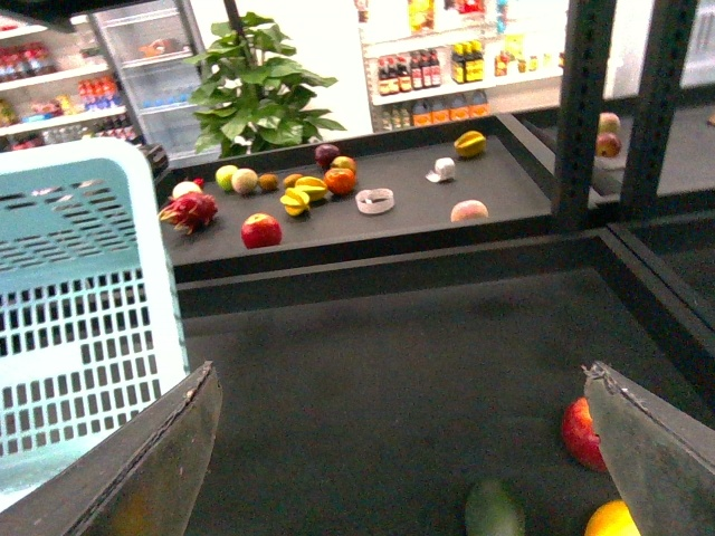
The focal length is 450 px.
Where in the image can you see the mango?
(613, 522)

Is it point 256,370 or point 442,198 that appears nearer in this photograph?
point 256,370

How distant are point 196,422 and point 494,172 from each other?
1214 mm

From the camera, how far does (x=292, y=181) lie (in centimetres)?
130.5

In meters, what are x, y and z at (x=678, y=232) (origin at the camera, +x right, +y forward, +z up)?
(0.557, 0.765, 0.071)

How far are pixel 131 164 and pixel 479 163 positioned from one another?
42.98 inches

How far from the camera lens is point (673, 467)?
0.245 ft

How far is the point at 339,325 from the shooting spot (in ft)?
2.53

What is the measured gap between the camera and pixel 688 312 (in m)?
0.58

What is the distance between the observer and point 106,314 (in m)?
0.48

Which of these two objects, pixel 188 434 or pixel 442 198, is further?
pixel 442 198

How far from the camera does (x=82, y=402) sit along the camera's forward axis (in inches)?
18.97

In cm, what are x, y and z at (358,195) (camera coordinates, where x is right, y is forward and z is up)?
(0.1, 116.7, 20.3)

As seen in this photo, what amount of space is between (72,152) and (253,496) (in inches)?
16.65

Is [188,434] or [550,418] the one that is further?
[550,418]

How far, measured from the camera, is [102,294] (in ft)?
1.60

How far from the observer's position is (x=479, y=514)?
16.89 inches

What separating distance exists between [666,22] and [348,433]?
73.1cm
